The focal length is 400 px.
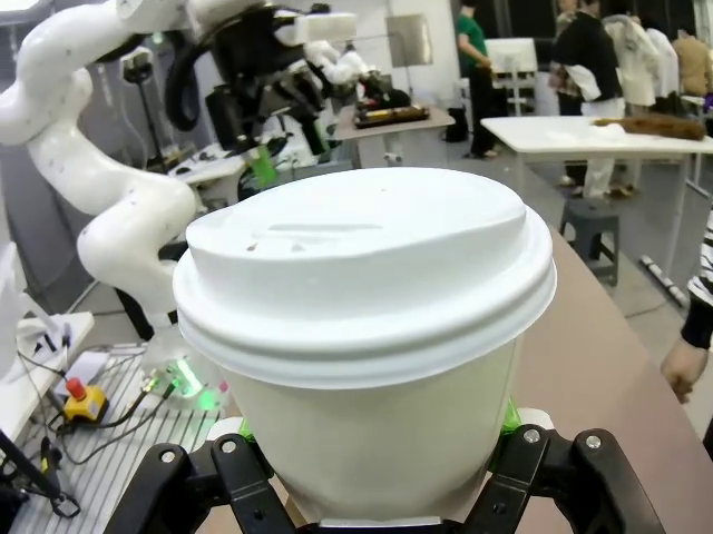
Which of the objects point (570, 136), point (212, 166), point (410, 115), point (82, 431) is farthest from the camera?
point (212, 166)

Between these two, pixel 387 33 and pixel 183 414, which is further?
pixel 387 33

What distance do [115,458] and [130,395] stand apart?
0.174m

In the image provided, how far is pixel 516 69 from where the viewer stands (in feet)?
13.738

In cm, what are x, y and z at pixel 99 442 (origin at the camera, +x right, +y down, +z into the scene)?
(-52.0, 33.7, 65.9)

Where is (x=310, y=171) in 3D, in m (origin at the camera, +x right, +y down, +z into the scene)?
(-0.237, -0.537, 2.041)

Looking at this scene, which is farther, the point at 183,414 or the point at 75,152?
the point at 183,414

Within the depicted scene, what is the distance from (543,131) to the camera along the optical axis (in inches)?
60.43

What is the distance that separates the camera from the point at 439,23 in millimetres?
5325

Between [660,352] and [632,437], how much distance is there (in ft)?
5.274

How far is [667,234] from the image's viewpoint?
7.619 feet

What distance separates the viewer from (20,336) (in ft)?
2.691

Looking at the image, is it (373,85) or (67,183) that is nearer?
(67,183)

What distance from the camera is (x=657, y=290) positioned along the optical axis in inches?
73.44

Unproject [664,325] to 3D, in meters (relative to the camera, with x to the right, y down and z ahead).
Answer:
(1.566, 0.251, 1.632)

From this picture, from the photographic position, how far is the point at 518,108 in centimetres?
442.6

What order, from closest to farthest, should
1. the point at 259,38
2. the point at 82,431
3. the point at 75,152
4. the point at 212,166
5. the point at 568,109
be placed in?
the point at 259,38 < the point at 75,152 < the point at 82,431 < the point at 212,166 < the point at 568,109

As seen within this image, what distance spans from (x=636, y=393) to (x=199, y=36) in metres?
0.626

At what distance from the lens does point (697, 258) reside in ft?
6.502

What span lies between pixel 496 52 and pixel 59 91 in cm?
475.3

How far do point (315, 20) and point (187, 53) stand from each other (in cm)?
12.2

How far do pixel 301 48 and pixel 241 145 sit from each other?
0.373ft

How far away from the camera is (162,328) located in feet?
2.255
